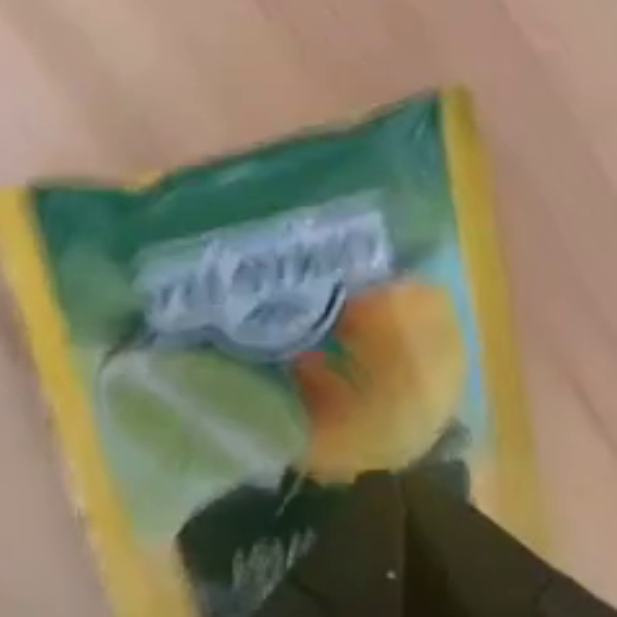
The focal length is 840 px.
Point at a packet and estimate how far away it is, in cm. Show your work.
Location: (264, 298)
Edges: (62, 440), (512, 336)
Span in pixels = sqrt((512 - 62)^2 + (440 - 336)^2) = 462 px
True span: about 6.4 cm
Depth = focal length * true span / span in pixels = 840 * 6.4 / 462 = 11.6 cm
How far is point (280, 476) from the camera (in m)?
0.12
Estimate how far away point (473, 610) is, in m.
0.07
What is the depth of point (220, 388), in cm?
11.3
